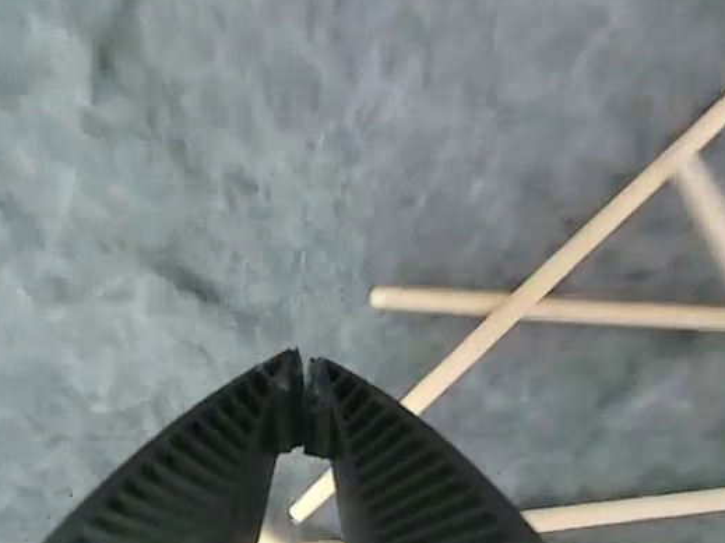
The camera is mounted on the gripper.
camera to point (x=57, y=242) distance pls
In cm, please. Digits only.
16.0

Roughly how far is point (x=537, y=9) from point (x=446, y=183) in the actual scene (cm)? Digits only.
4.9

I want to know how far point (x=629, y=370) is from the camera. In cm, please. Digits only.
17.6

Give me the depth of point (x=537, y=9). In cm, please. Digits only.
16.3

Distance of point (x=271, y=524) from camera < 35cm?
Yes

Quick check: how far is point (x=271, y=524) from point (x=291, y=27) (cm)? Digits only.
13.2

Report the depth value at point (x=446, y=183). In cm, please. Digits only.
16.7

